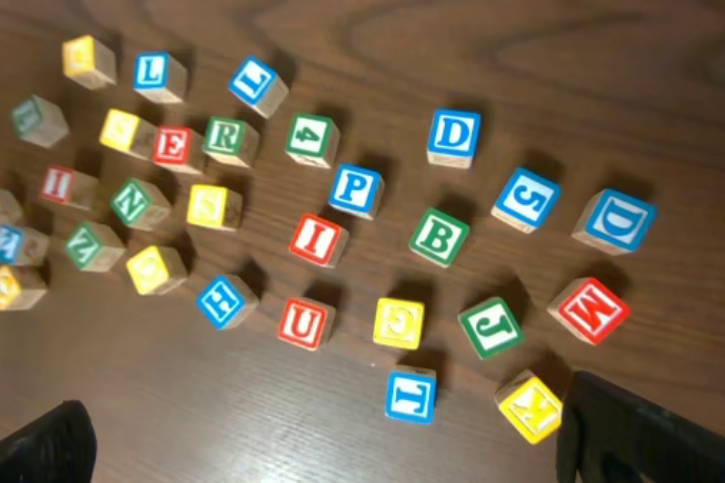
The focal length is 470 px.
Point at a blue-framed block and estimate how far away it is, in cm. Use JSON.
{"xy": [409, 387], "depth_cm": 30.3}
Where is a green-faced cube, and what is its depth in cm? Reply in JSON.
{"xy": [489, 323], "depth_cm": 29.3}
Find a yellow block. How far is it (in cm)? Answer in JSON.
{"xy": [399, 313], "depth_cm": 30.9}
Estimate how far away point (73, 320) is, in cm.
41.5
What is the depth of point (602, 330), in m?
0.275
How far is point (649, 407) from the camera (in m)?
0.075
